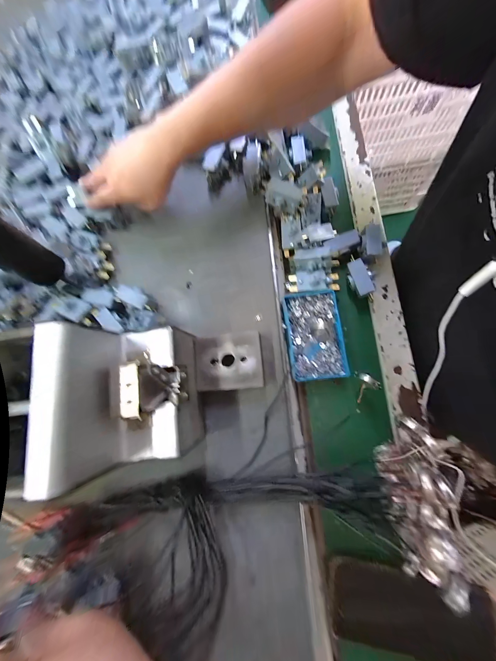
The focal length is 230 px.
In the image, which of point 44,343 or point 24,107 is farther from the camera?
point 24,107

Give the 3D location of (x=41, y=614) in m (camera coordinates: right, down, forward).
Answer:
(-0.164, 0.225, 0.184)

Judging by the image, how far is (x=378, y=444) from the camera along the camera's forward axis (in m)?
0.288

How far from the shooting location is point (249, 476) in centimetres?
26.5

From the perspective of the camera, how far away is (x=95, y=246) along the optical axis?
1.118ft

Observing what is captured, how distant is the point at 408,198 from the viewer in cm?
97.1

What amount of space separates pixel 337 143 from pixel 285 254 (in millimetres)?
195

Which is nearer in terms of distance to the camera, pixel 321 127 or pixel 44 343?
pixel 44 343

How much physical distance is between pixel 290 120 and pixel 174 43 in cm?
24.6

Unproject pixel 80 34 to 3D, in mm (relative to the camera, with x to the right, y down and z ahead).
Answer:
(-295, -521, 409)

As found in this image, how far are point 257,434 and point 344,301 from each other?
21.8 centimetres

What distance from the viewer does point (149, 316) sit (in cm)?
29.6

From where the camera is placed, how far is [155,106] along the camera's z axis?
0.333m

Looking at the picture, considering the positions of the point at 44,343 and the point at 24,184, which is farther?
the point at 24,184

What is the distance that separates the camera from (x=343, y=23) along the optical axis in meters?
0.210

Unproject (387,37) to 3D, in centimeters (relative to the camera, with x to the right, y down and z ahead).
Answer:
(11.2, -23.7, 18.8)

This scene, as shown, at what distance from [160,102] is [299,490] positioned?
1.737ft

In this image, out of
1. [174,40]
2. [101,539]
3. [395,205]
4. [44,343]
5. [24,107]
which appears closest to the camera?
[44,343]

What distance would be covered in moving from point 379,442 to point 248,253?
0.305 metres

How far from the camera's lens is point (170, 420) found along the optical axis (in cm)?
22.3

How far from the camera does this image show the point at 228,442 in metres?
0.288

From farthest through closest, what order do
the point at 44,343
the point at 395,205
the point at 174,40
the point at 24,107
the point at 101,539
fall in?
the point at 395,205
the point at 24,107
the point at 174,40
the point at 101,539
the point at 44,343

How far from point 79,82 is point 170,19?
18.2cm
